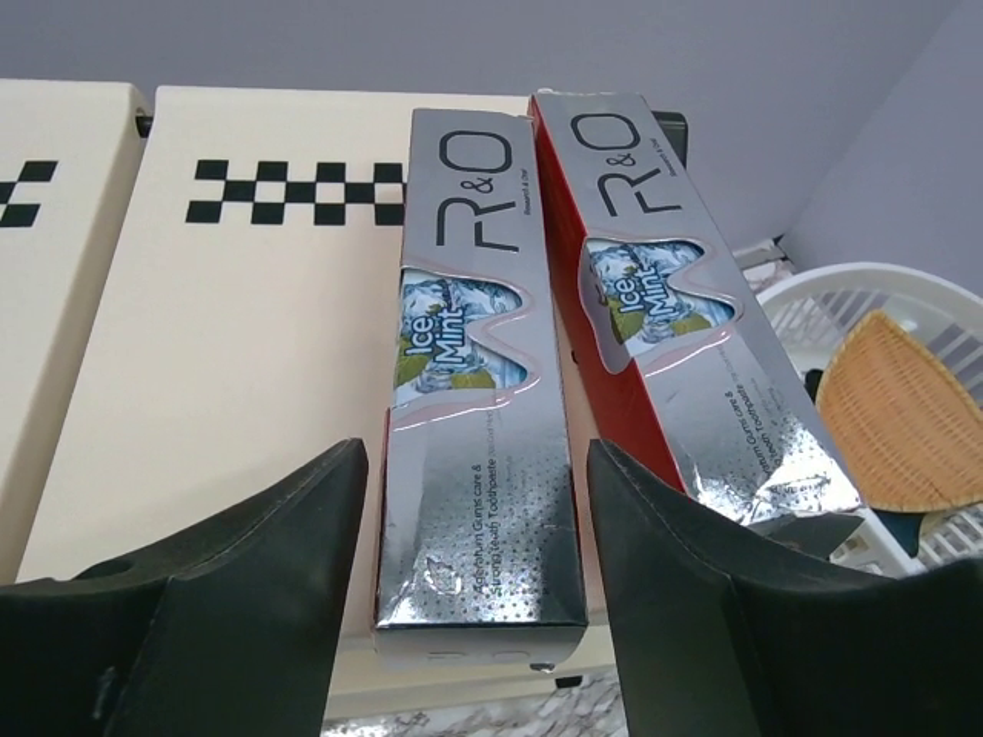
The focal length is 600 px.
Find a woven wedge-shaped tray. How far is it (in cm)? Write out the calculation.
Location: (906, 426)
Edge pixels: (856, 326), (950, 509)
Size in pixels = sqrt((950 - 856)^2 + (509 - 326)^2) = 206 px
True size ≈ 21.3 cm
Distance = focal length * true size / size in pixels = 600 * 21.3 / 206 = 62.0 cm
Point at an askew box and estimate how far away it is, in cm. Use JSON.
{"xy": [479, 551], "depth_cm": 12.7}
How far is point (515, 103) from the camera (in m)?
0.295
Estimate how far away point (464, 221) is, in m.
0.190
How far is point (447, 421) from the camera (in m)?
0.145
